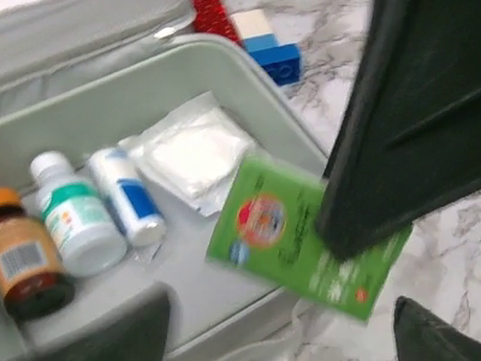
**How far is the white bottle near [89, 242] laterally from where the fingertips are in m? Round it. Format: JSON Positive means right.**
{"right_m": -0.14}

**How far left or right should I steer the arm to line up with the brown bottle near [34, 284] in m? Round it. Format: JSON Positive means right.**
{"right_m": -0.17}

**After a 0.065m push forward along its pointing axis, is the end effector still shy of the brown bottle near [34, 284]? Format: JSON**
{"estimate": true}

